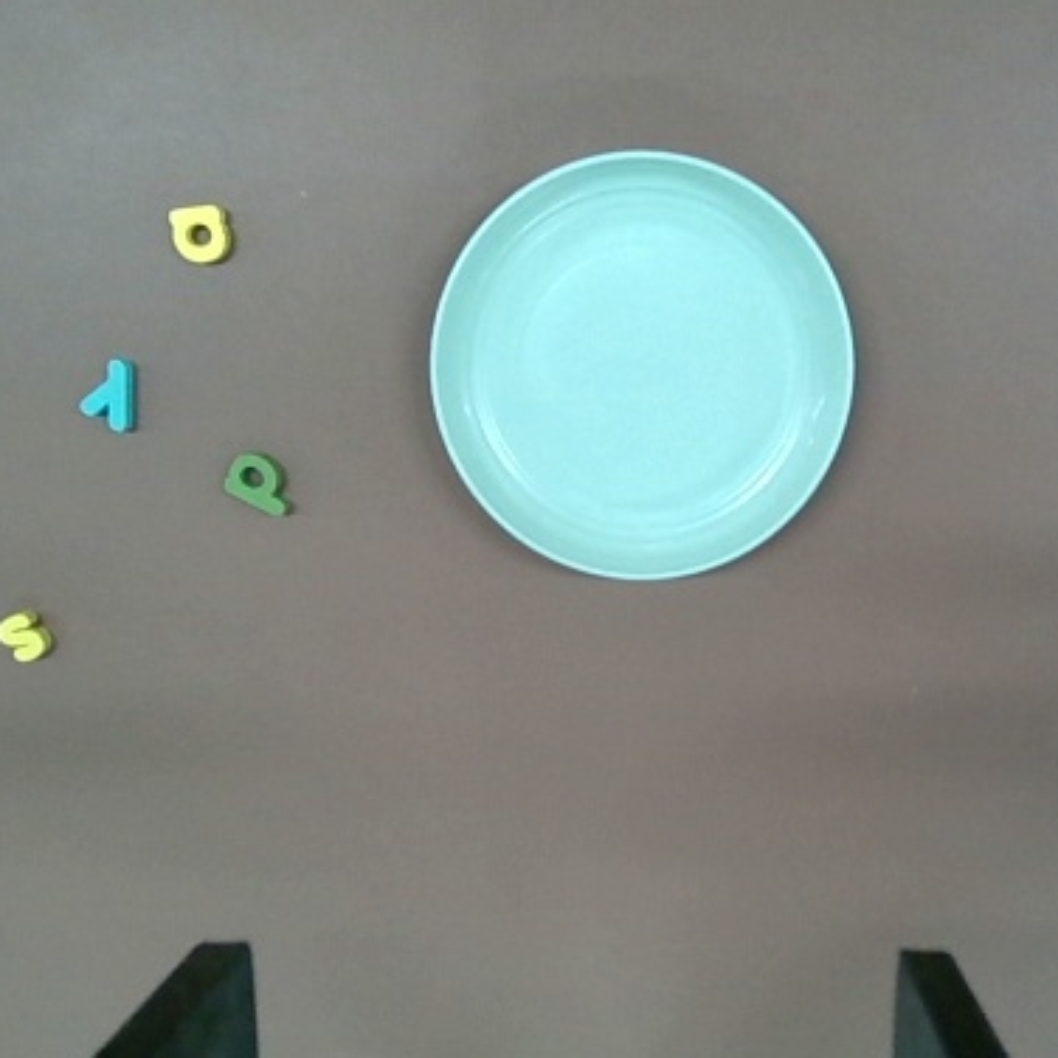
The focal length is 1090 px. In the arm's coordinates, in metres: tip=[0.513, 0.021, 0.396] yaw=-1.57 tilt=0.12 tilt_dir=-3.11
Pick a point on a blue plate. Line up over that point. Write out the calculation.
Blue plate: at (640, 341)
Going straight down, the gripper lands at: (624, 513)
Gap right in the image ≈ 0.008 m
Gap up in the image ≈ 0.084 m
Image right, in the arm's axes = (cos(yaw), sin(yaw)) = (cos(-1.57), sin(-1.57)) = (0.001, -1.000)
Image up, in the arm's axes = (-sin(yaw), cos(yaw)) = (1.000, 0.001)
Move = gap right × image right + gap up × image up = 0.008 × (0.001, -1.000) + 0.084 × (1.000, 0.001) = (0.084, -0.008) m
New position = tip + move = (0.513, 0.021) + (0.084, -0.008) = (0.597, 0.013) m
Length of the move = √(0.084² + (-0.008)²) = 0.084 m
Lined up before moving (within 0.02 m)? 0.084 ≥ 0.02, so no
